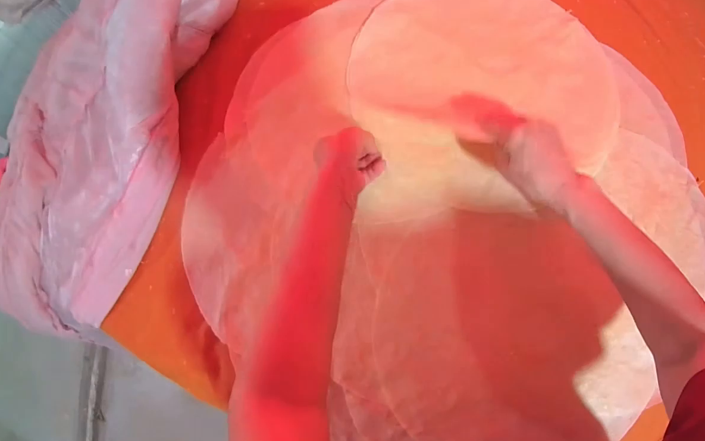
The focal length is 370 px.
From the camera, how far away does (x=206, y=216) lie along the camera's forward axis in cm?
47.3

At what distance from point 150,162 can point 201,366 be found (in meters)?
0.285

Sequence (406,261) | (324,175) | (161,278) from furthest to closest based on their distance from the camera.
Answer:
(161,278)
(406,261)
(324,175)

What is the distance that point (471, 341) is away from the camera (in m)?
0.371

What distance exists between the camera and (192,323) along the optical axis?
1.434 ft

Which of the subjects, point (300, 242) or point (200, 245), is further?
point (200, 245)

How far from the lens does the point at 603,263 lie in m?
0.270

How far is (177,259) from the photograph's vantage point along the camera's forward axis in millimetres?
466

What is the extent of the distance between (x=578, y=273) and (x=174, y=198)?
0.545 m

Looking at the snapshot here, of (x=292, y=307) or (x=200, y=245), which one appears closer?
(x=292, y=307)

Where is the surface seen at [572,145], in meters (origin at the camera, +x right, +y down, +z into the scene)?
(0.274, -0.099, 0.395)

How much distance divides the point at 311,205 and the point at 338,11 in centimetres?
37.7

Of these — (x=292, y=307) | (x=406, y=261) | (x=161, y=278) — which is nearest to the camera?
(x=292, y=307)

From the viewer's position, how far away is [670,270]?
225 millimetres

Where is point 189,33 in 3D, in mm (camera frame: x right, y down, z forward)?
(-268, -302, 493)

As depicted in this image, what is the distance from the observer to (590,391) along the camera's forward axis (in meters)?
0.325

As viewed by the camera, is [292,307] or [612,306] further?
[612,306]

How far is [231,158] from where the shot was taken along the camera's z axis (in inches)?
19.09

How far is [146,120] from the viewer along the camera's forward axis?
1.448 feet

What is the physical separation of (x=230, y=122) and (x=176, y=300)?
260 mm

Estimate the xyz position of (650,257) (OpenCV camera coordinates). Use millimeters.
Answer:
(256, 28, 238)

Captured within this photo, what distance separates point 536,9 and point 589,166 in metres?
0.270

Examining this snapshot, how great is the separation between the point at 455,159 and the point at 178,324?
0.416 metres
